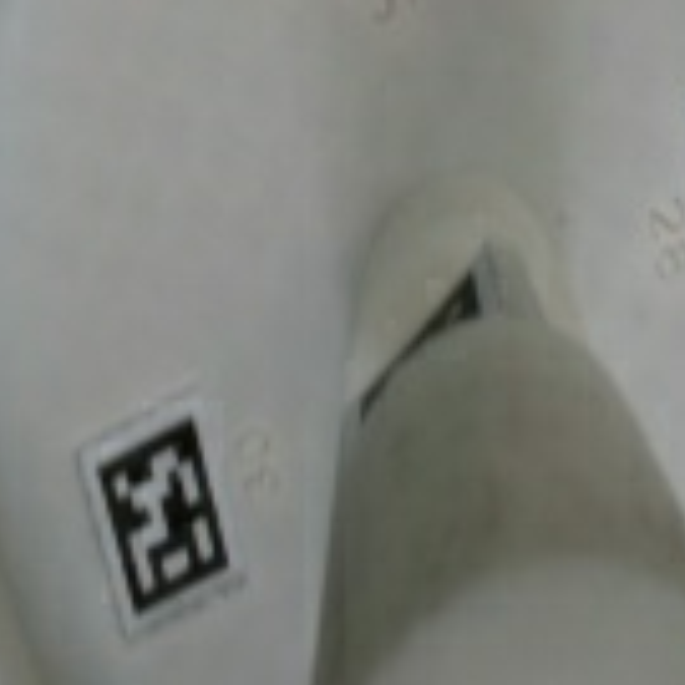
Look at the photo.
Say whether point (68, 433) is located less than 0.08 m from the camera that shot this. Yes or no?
no
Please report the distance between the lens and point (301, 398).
16.2 cm
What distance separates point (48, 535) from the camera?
17.0 cm
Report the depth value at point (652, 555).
6.3 cm
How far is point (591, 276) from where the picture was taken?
15.4 cm
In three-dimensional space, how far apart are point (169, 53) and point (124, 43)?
0.8 cm
